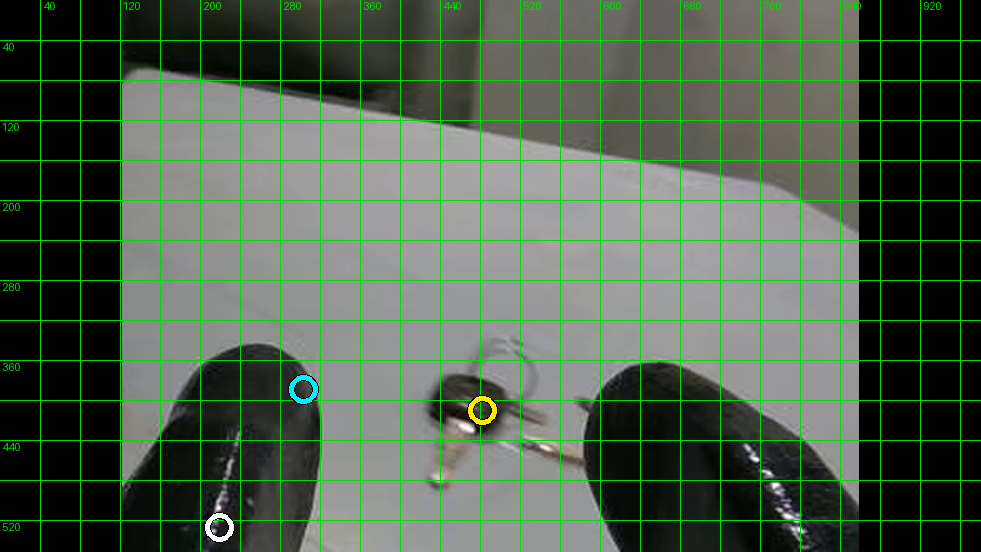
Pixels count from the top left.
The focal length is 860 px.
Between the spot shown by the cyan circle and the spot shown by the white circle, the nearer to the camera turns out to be the spot shown by the white circle.
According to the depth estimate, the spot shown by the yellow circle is 34.9 centimeters from the camera.
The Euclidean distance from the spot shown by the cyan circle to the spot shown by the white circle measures 3.2 centimeters.
